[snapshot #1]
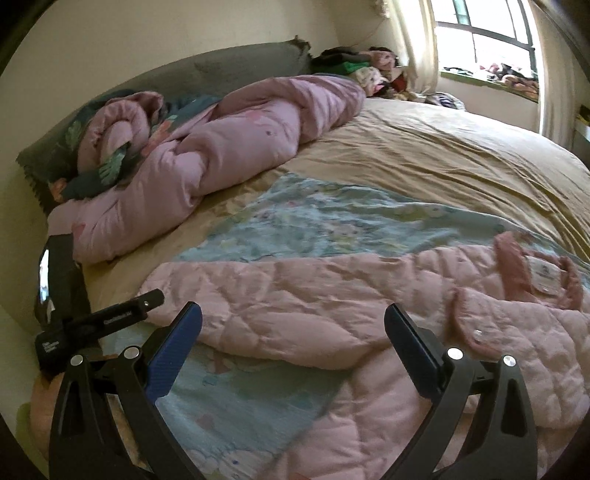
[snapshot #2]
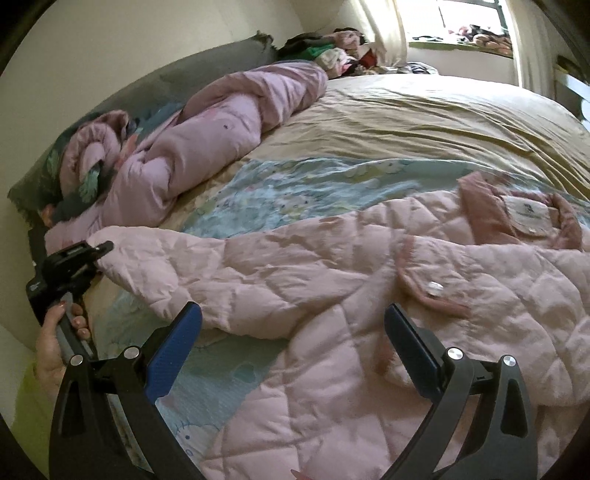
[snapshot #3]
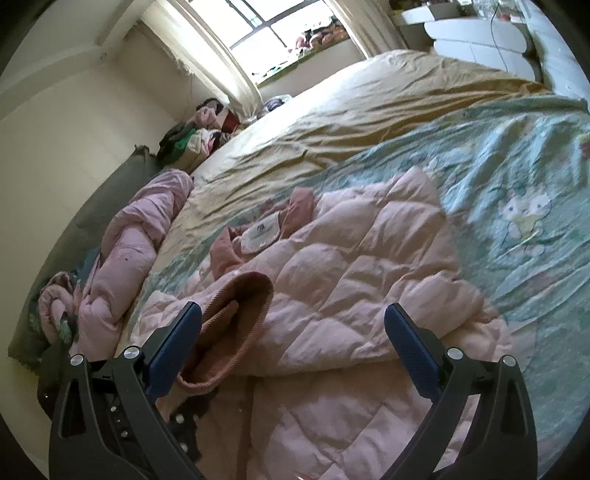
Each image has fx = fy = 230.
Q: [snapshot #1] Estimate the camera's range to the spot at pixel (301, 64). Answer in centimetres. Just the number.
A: 139.2
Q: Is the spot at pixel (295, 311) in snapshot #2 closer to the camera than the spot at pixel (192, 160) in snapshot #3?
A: Yes.
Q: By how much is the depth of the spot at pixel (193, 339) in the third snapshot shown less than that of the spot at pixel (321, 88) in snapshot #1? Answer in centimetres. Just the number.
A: 63.4
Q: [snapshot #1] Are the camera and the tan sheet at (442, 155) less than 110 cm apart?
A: Yes.
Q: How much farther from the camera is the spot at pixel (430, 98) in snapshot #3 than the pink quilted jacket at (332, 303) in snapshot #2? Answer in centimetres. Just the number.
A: 15.8
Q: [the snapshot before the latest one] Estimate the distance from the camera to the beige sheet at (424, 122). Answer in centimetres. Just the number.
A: 48.4
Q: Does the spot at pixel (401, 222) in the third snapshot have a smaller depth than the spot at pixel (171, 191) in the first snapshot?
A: Yes.
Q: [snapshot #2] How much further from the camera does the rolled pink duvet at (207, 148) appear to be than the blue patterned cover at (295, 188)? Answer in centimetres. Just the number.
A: 13.4
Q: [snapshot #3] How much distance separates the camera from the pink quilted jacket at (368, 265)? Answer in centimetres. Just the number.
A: 20.7
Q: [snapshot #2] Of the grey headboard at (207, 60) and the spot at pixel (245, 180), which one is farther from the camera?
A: grey headboard at (207, 60)
